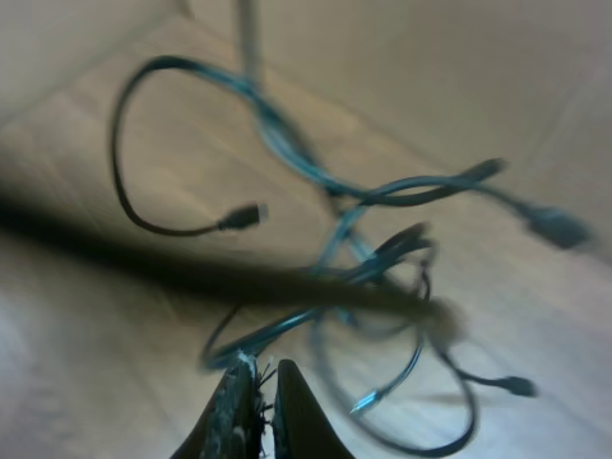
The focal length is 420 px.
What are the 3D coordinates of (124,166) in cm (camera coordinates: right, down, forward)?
(-28.4, -9.8, 62.3)

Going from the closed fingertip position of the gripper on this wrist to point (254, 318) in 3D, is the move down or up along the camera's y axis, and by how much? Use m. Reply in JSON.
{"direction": "down", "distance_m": 0.068}

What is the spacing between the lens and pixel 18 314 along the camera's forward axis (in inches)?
19.99

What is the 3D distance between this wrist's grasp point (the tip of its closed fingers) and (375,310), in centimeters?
38.7

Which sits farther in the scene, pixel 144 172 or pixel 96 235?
pixel 144 172

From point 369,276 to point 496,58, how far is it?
0.258 meters

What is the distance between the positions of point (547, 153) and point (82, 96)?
0.737 metres

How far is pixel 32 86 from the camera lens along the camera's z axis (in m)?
0.720

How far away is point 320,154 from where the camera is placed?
59.4 cm

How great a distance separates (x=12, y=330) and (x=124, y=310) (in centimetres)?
15.3

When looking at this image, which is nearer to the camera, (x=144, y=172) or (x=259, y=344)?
(x=259, y=344)

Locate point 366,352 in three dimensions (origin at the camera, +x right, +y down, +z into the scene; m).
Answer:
(0.063, 0.131, 0.446)

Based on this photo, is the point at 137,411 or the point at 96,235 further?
the point at 96,235

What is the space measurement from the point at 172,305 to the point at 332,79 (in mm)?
392

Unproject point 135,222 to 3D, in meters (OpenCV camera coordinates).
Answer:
(-0.240, -0.010, 0.565)

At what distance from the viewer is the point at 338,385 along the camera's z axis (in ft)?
1.411

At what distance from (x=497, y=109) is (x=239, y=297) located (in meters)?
0.351

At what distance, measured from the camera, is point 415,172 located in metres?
0.562

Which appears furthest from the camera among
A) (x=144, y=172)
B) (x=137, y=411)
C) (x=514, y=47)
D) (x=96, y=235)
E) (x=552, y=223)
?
(x=144, y=172)

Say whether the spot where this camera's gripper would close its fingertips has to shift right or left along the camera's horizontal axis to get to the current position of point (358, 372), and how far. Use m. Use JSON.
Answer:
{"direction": "right", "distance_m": 0.062}

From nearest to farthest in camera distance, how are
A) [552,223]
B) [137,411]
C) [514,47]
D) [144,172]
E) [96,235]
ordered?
[514,47] < [137,411] < [552,223] < [96,235] < [144,172]

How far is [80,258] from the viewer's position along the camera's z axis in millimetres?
544

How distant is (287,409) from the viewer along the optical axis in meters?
0.069

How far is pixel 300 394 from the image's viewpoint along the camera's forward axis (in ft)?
0.244

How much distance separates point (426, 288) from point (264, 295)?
7.28 inches

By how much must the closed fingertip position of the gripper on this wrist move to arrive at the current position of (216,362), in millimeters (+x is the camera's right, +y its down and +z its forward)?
(-92, 114, 359)

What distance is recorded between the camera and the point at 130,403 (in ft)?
1.438
